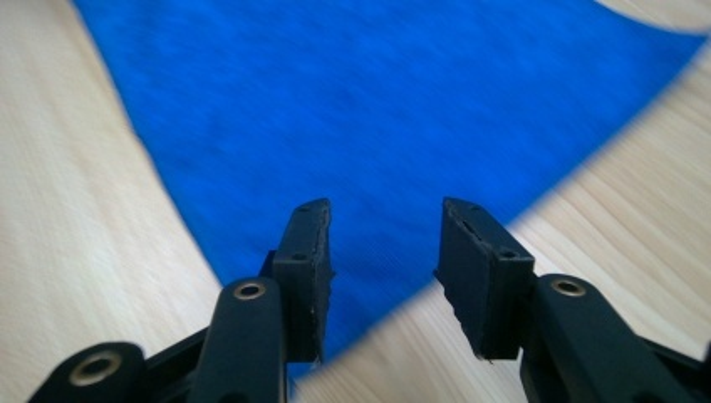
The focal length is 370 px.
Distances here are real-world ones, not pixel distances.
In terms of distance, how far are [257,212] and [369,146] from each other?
6.5 centimetres

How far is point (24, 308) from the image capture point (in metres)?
0.145

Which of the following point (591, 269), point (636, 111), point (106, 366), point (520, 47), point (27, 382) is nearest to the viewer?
point (106, 366)

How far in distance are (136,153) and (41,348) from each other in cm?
9.2

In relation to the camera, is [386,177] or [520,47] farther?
[520,47]

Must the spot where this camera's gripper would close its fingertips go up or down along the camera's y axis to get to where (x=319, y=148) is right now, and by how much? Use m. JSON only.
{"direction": "up", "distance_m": 0.036}

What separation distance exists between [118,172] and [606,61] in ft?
0.939

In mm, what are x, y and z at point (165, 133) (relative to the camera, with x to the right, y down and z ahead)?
(-99, -36, 190)

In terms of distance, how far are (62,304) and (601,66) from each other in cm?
30.7

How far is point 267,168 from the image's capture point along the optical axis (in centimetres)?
18.0

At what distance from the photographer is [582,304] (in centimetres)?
6.3

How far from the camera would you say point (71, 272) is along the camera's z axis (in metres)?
0.152

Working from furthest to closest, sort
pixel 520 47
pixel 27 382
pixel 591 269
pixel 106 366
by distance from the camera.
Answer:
pixel 520 47, pixel 591 269, pixel 27 382, pixel 106 366

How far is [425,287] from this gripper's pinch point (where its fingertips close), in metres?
0.054

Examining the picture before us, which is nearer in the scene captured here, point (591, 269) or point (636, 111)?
point (591, 269)

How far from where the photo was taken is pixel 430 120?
196 millimetres

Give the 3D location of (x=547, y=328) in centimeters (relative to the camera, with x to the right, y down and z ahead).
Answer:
(3.3, 2.2, 6.2)

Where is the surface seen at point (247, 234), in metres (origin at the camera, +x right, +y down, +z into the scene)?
(-0.048, 0.014, 0.163)

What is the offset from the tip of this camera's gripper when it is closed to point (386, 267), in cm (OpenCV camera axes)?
(0.5, 2.0, 4.5)

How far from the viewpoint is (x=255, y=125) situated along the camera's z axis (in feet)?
0.633

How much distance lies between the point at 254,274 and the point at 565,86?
0.665 feet

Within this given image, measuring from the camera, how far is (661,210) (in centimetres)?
17.5

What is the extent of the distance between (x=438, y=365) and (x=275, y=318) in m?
0.099

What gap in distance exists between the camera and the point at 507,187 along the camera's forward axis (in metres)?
0.179

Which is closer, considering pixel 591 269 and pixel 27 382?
pixel 27 382

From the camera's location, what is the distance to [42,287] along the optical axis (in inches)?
5.87

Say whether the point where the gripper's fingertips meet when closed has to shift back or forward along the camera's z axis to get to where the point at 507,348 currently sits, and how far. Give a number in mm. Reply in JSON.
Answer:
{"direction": "back", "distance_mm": 35}
